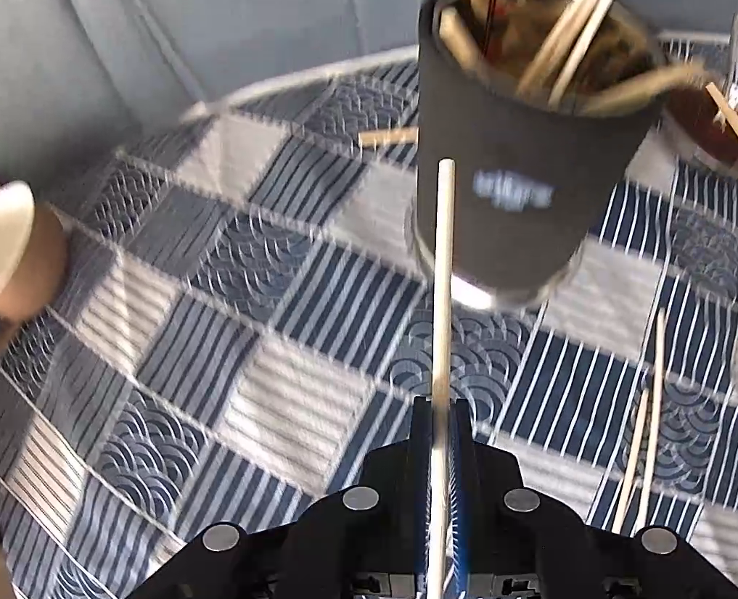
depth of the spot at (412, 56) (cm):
36.8
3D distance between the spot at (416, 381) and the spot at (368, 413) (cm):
3.6
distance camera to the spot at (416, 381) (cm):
27.1
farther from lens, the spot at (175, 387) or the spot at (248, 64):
spot at (248, 64)
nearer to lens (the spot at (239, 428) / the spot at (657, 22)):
spot at (239, 428)
